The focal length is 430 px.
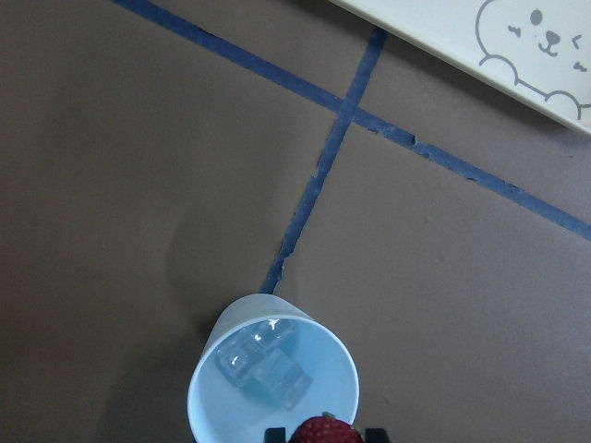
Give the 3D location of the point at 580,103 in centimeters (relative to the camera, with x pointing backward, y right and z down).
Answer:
(-29.7, 19.8, -8.4)

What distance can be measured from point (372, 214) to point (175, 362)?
0.506 feet

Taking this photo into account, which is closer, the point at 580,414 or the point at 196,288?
the point at 196,288

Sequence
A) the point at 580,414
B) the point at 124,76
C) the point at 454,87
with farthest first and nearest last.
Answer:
1. the point at 580,414
2. the point at 454,87
3. the point at 124,76

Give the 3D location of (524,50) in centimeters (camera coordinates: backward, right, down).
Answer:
(-28.7, 15.3, -11.7)

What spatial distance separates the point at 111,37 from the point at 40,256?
132mm

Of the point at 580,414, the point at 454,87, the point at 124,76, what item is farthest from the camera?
the point at 580,414

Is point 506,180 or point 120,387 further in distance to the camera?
point 506,180

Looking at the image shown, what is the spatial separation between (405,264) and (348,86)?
12.1 cm

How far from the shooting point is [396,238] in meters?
0.283

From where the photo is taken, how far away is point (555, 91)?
29.3 centimetres

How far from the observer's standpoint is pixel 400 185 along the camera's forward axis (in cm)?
28.1

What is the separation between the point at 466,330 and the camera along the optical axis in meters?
0.297

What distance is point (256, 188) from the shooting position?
0.870 feet

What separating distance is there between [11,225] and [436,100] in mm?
269

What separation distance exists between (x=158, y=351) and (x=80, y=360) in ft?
0.147

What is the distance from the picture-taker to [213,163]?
0.260 meters

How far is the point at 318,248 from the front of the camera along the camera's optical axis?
274mm

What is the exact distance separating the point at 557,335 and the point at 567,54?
0.197m

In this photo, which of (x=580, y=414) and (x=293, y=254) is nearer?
(x=293, y=254)

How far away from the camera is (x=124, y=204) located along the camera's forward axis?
0.253m

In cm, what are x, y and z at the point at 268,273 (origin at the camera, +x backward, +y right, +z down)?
(-27.0, -1.7, 3.1)

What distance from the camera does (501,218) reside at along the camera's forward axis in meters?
0.294
